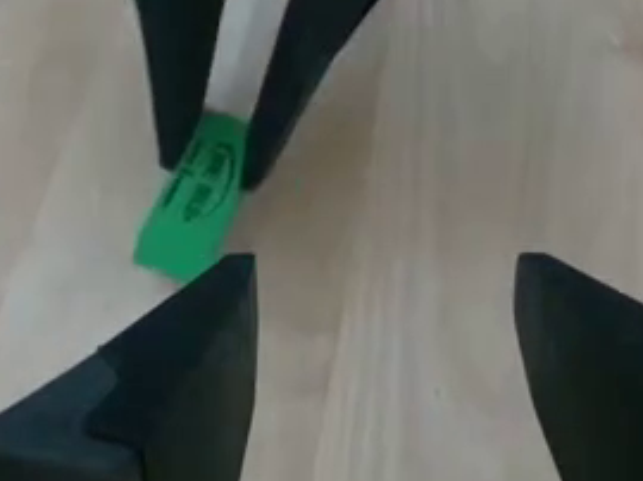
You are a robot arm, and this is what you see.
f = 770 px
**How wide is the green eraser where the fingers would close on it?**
19 mm.

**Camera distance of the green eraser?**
204 mm.

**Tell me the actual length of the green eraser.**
46 mm.

